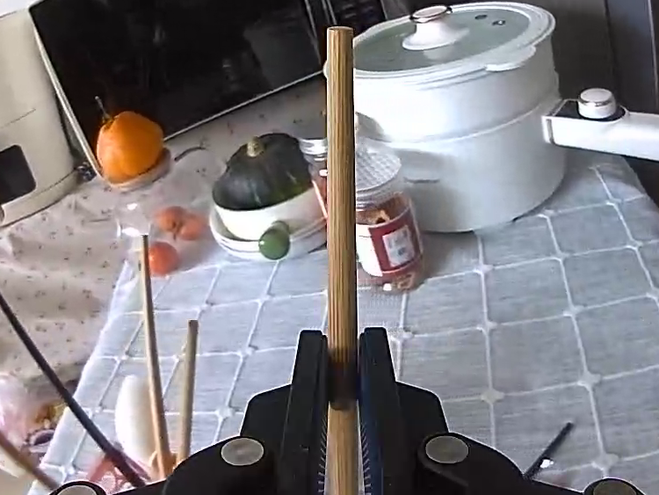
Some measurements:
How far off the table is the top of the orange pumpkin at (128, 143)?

Measured up from the table, the highest point of the orange pumpkin at (128, 143) is at 18.8cm.

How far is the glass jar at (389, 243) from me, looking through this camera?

From the look of it, the glass jar at (389, 243) is 45.2cm from the camera.

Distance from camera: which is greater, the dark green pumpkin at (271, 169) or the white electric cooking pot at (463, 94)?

Depth comparison of the dark green pumpkin at (271, 169) and the white electric cooking pot at (463, 94): the farther is the dark green pumpkin.

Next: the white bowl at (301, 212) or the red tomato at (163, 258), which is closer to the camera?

From the camera's viewpoint, the closer of the white bowl at (301, 212) and the red tomato at (163, 258) is the white bowl.

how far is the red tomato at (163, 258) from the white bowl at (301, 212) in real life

distance from the white bowl at (301, 212) to the red tomato at (163, 258) is roughly 19.7cm

